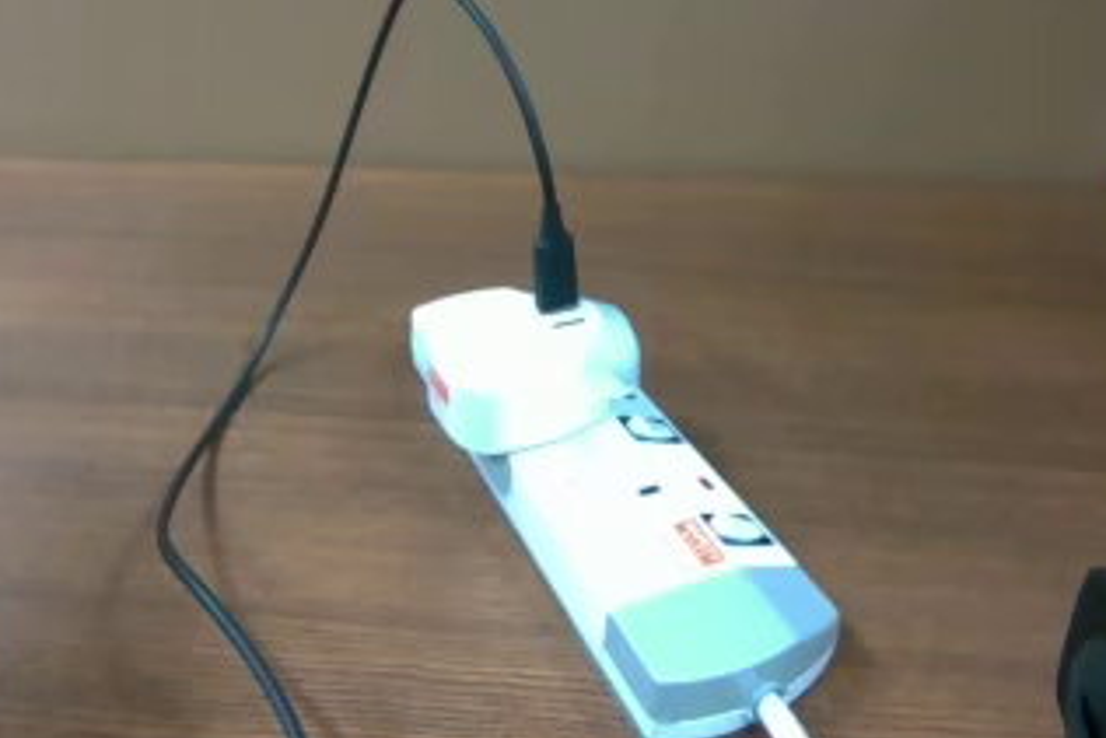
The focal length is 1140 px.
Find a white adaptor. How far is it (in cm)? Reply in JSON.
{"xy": [705, 613], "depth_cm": 31.2}
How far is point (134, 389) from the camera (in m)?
0.449
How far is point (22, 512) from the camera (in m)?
0.384
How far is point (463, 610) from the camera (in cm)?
34.7
